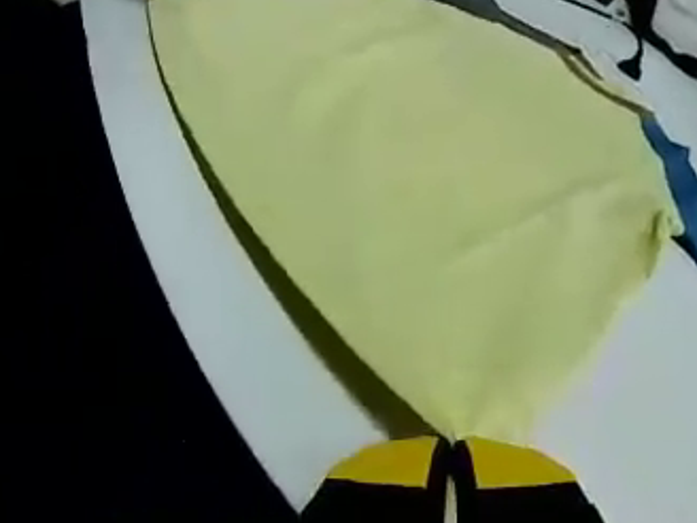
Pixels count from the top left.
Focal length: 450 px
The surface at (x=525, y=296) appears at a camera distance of 172 millimeters.
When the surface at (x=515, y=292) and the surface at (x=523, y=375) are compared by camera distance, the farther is the surface at (x=515, y=292).
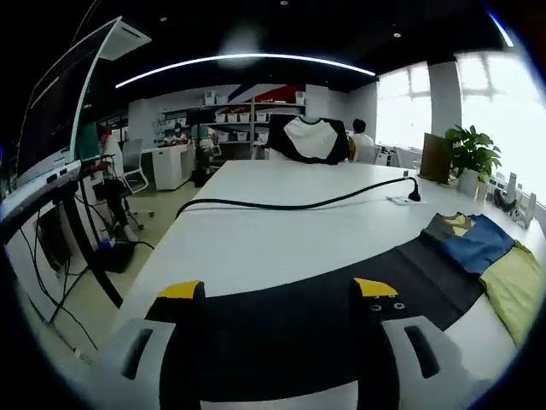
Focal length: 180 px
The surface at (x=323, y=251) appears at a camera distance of 192 millimeters.
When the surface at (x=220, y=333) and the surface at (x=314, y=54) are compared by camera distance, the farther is the surface at (x=314, y=54).
